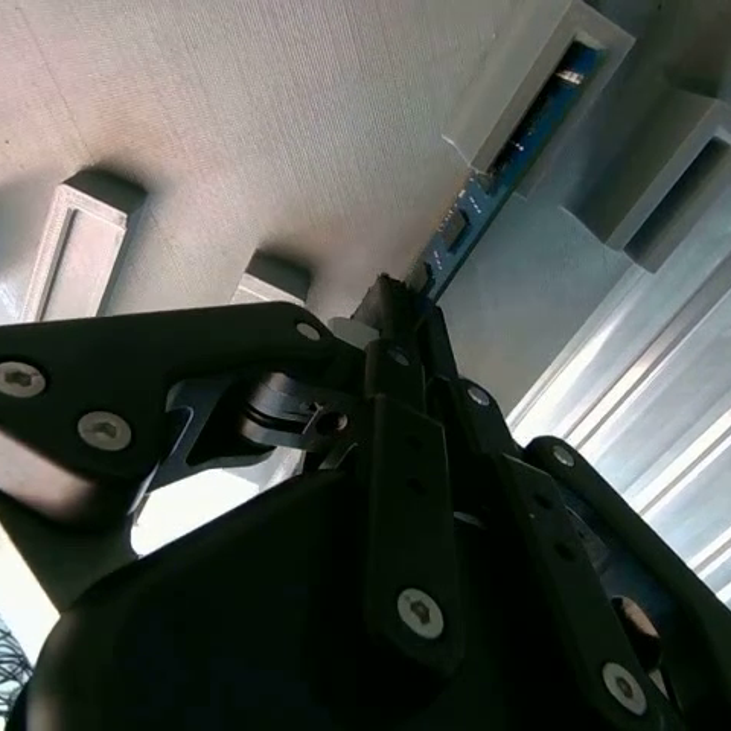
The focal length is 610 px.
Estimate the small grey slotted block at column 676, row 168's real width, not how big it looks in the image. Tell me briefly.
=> I'd estimate 2.3 cm.
